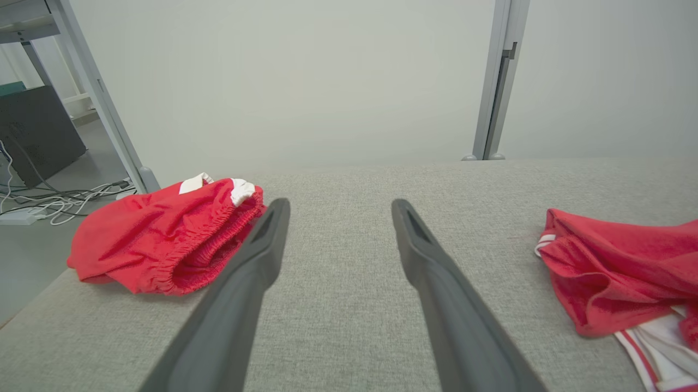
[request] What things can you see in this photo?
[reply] Two gripper fingers, two pieces of red and white fabric, a grey surface, pale panels with metal posts, some cables and a dark box-like object.
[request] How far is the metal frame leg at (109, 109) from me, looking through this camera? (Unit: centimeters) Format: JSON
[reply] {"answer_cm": 73.9}
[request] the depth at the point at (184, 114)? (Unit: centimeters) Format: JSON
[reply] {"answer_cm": 71.5}
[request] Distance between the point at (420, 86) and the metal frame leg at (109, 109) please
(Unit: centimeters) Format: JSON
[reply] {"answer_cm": 86.4}
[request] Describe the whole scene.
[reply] A gripper with two dark grey fingers points out over a grey textured surface. A crumpled piece of red and white fabric lies on each side, and pale panels with metal posts stand behind. On the left, white and dark cables run across the floor near a dark box-like object.
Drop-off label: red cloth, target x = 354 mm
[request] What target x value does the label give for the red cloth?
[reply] 354 mm
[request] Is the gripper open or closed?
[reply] Open
